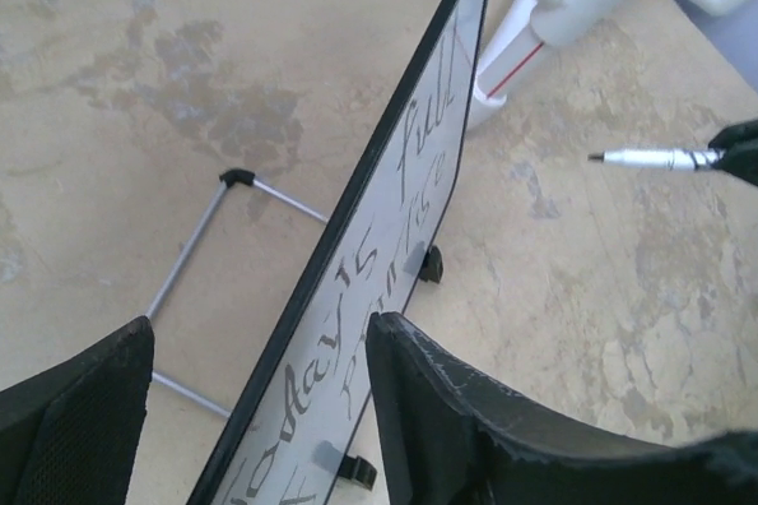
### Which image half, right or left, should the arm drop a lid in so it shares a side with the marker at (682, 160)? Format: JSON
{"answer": "right"}

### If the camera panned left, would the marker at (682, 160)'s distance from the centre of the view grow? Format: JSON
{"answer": "yes"}

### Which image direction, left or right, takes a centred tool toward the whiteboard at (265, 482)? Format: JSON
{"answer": "left"}

